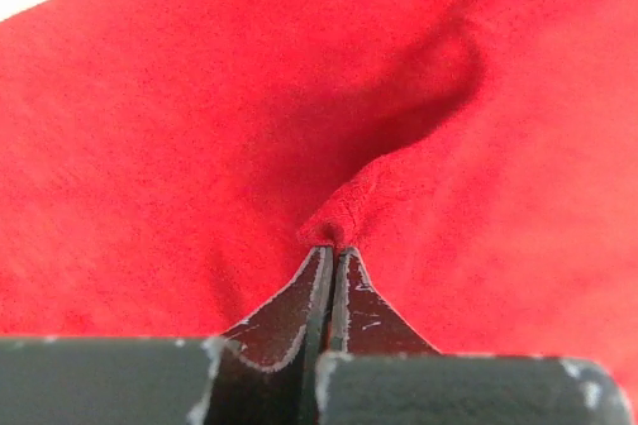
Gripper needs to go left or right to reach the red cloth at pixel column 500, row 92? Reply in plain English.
Pretty sure it's right.
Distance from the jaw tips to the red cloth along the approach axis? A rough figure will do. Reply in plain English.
Around 3 in forward.
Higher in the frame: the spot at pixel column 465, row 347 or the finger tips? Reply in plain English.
The finger tips are higher in the frame.
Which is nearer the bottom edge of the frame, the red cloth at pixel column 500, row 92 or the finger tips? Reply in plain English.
The finger tips are closer to the bottom edge than the red cloth at pixel column 500, row 92.
